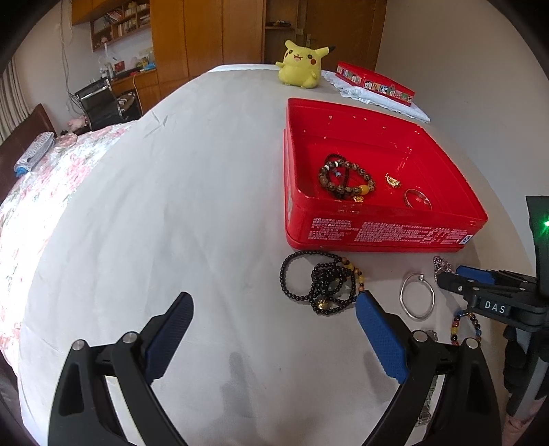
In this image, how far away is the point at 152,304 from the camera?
0.16m

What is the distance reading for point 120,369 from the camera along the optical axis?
45 mm

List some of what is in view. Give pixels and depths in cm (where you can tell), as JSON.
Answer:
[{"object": "multicolour bead bracelet", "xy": [464, 324]}, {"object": "red tin lid", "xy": [376, 81], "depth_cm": 49.8}, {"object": "floral quilt", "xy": [41, 178]}, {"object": "thin silver bangle", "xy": [418, 295]}, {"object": "gold charm", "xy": [393, 181], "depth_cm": 26.9}, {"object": "red open box", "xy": [384, 232], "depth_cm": 17.5}]

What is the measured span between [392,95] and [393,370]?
0.80m

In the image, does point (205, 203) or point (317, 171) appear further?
point (317, 171)

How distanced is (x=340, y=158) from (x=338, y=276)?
0.646 ft

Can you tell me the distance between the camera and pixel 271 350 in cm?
14.5

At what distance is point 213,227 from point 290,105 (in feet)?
0.72

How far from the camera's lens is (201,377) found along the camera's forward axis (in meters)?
0.13

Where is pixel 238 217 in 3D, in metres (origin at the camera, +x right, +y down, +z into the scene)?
(-0.038, -0.017, 0.219)

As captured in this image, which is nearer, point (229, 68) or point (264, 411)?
point (264, 411)

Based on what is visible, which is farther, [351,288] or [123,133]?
[123,133]

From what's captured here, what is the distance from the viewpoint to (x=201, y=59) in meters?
1.41

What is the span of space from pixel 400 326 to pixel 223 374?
5.04 inches

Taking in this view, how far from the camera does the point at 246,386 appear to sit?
0.13 meters

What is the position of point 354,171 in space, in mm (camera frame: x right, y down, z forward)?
(114, -89, 278)

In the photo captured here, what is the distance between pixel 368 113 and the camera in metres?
0.29

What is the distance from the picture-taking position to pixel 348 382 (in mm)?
129
